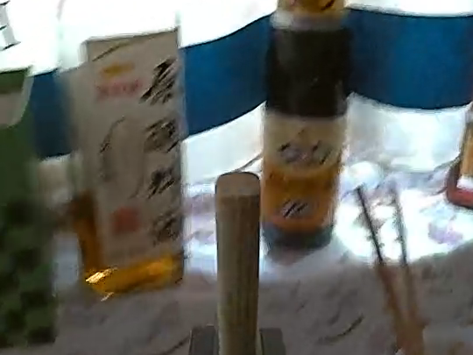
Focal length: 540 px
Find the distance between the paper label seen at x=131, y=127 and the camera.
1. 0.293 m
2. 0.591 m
1
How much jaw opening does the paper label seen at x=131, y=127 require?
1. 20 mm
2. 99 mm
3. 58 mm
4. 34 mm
3
